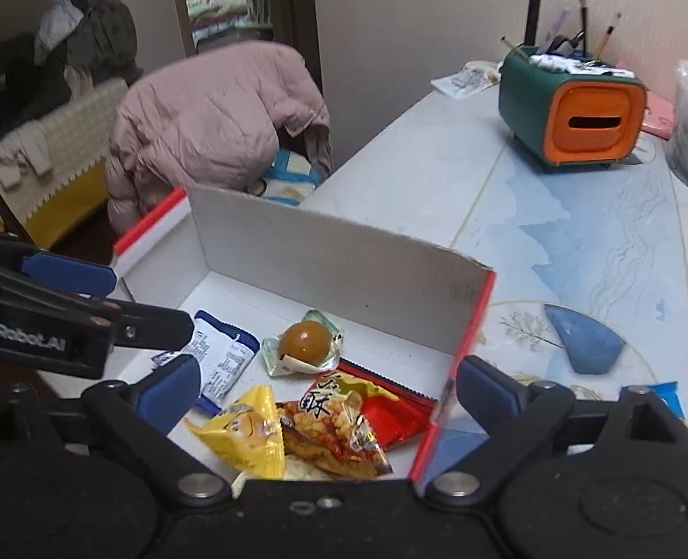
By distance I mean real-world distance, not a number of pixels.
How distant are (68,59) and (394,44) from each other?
4.415ft

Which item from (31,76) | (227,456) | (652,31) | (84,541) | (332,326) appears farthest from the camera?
(31,76)

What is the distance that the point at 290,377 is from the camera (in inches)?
13.79

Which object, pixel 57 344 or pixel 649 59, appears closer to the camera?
pixel 57 344

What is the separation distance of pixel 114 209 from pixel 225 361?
2.839ft

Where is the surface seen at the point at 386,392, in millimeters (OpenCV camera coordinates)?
(29, 75, 281)

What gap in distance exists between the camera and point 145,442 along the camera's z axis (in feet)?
0.215

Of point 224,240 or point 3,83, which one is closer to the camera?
point 224,240

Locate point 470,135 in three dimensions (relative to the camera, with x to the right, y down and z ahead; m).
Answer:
(0.197, -0.220, 0.625)

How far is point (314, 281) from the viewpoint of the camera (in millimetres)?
374

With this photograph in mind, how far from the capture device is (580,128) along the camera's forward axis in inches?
19.57

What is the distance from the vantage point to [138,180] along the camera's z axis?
929mm

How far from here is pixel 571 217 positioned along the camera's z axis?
478 millimetres

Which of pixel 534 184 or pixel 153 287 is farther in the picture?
pixel 534 184

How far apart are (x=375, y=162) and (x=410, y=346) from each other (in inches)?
12.01

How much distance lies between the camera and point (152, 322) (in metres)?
0.161

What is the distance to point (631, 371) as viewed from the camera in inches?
12.80

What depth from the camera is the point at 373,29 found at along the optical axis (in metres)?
1.036

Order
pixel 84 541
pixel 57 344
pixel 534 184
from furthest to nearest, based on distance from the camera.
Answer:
pixel 534 184 → pixel 57 344 → pixel 84 541

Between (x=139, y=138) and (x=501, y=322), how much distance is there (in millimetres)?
913

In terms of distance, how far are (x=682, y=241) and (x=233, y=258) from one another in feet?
1.800

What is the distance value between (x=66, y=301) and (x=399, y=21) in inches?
44.47

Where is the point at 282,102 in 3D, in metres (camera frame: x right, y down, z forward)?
(-0.148, -0.426, 0.979)
